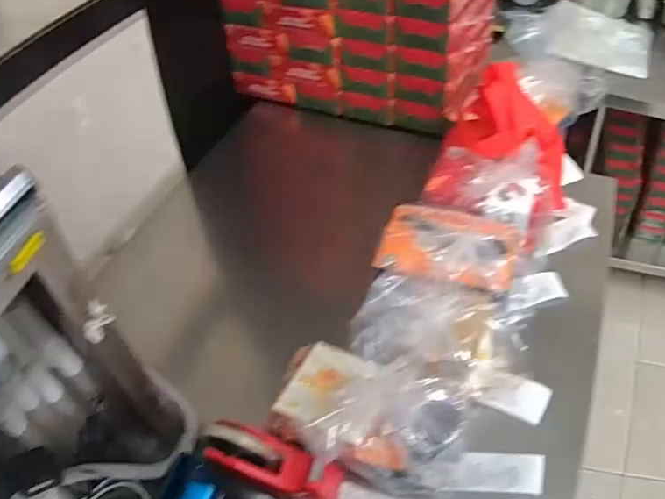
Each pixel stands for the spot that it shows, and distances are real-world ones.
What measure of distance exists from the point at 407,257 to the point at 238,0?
2.263ft

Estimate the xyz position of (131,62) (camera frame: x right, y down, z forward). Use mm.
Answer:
(-353, -284, 822)

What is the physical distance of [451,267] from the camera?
25.68 inches

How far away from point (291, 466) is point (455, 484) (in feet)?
0.64

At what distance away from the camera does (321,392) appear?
24.43 inches

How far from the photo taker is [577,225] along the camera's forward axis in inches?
33.46

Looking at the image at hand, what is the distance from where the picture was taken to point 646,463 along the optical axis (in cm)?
128.4

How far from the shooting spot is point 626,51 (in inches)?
46.48

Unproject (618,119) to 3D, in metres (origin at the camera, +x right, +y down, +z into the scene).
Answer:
(0.768, -0.342, 1.278)

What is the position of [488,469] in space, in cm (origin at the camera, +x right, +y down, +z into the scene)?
(17.2, 27.8, 61.1)

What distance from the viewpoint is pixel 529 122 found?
0.76m

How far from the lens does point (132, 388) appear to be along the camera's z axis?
578 millimetres

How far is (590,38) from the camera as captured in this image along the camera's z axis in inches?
47.22

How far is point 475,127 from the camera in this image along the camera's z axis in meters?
0.79
